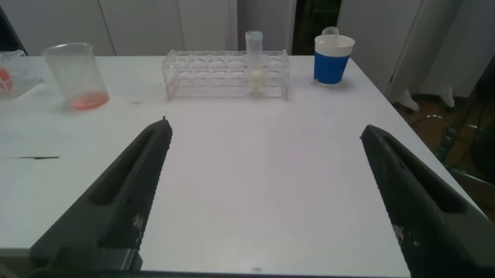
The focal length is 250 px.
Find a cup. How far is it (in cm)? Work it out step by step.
Pixel: (334, 45)
Edge pixels: (314, 51), (346, 62)
Size in pixels = √((346 - 314)² + (62 - 51)²) = 34 px
Real size ≈ 6.8 cm
Depth = focal length × real size / size in pixels = 250 × 6.8 / 34 = 50.0 cm
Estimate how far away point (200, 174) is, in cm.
34.3
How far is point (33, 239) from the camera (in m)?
0.271
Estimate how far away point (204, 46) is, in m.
1.251
